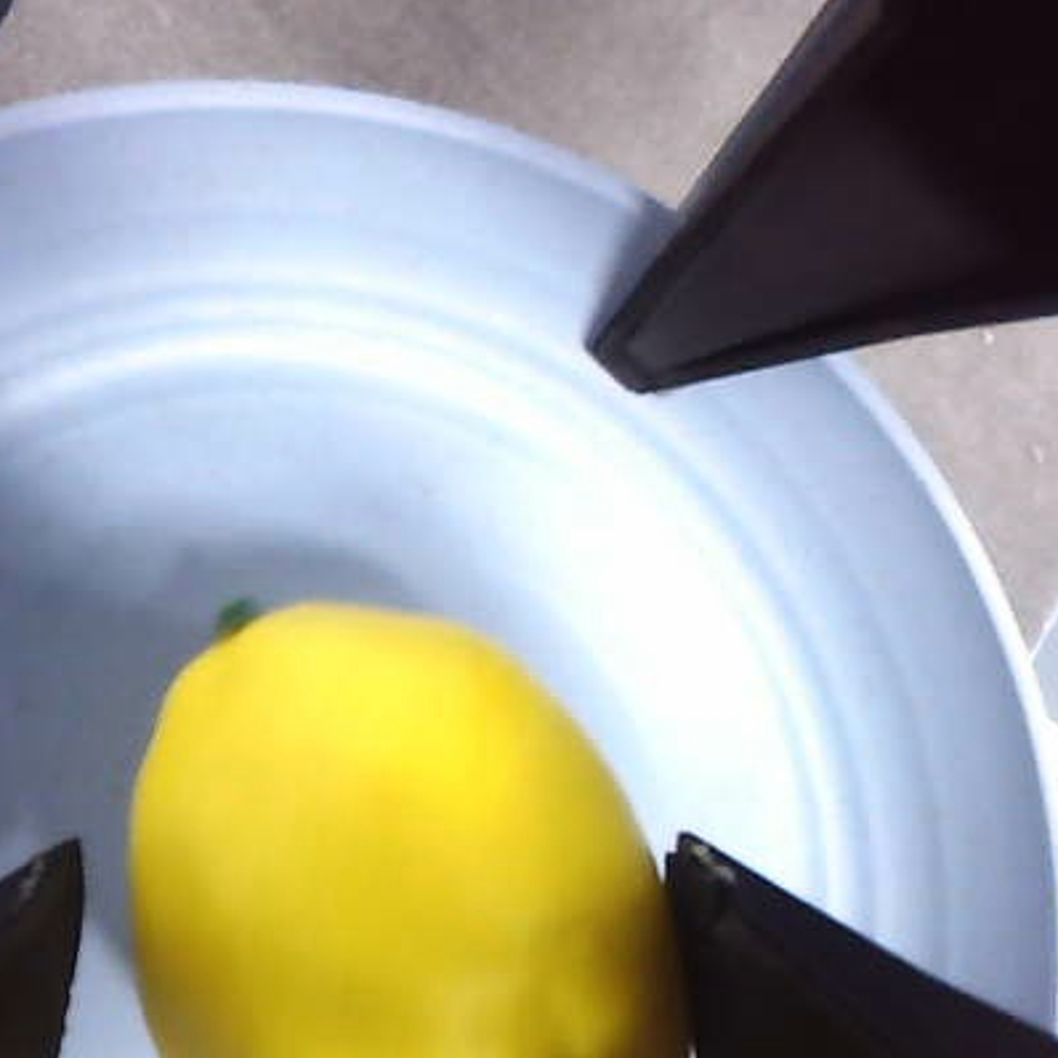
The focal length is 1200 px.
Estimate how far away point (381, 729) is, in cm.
12.5
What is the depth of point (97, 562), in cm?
19.7
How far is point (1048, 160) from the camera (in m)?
0.103
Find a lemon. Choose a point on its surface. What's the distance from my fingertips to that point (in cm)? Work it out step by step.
Where the fingertips would meet: pixel (378, 877), depth ≈ 13.3 cm
Lemon: pixel (416, 1003), depth ≈ 11.1 cm
Ahead = object depth - fingertip depth = 11.1 - 13.3 = -2.2 cm
Right of the fingertips ≈ 0.3 cm
Down from the fingertips ≈ 0.7 cm
Straight-line distance = √(ahead² + right² + down²) = √((-2.2)² + 0.3² + 0.7²) = 2.3 cm
